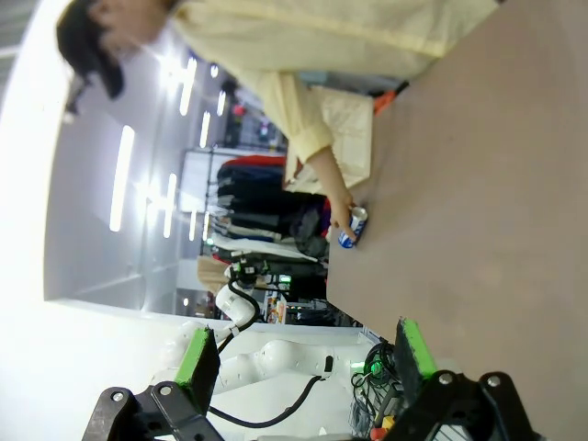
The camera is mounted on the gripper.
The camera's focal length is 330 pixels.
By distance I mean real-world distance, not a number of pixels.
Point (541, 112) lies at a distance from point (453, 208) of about 0.2 m.
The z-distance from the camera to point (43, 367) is 1.5 m.
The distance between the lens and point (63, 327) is 1.6 m.
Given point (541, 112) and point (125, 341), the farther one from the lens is point (125, 341).
